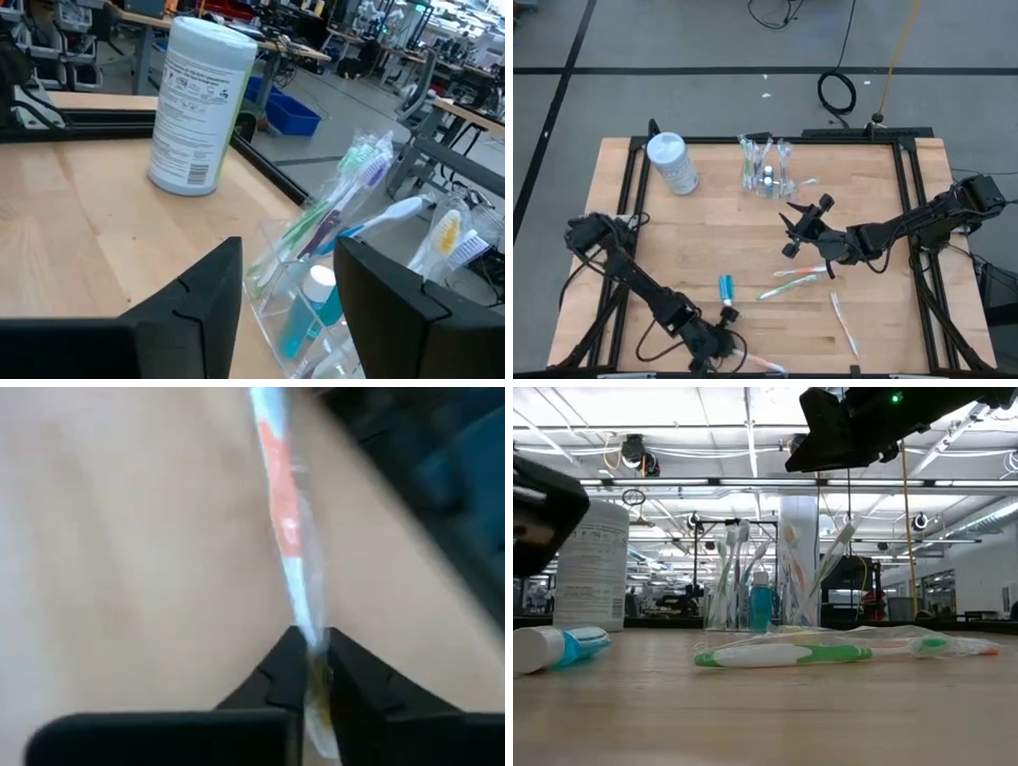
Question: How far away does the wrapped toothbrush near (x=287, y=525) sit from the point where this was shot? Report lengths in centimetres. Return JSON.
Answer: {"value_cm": 13.4}

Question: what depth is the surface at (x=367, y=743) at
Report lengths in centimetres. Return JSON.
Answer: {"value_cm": 6.4}

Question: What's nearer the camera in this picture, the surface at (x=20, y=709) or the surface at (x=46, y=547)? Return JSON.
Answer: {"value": "surface at (x=20, y=709)"}

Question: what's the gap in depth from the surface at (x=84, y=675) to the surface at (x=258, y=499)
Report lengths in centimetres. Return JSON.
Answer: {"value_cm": 2.1}

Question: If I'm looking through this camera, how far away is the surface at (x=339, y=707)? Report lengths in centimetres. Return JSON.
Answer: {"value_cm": 8.3}

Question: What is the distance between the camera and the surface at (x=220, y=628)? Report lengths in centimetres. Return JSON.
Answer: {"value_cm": 12.1}

